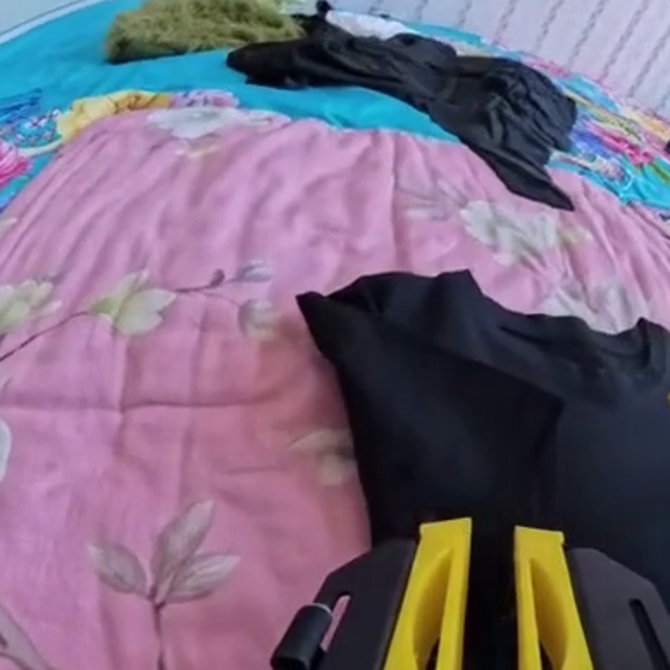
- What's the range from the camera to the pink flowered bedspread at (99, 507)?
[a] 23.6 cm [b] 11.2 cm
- [a] 23.6 cm
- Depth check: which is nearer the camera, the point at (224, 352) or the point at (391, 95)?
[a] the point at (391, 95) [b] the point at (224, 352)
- [b] the point at (224, 352)
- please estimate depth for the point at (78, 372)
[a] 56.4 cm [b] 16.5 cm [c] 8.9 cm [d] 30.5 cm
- [d] 30.5 cm
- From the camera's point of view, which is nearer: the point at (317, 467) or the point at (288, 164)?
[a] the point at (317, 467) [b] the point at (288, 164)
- [a] the point at (317, 467)
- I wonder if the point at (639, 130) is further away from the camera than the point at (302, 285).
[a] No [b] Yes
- [b] Yes
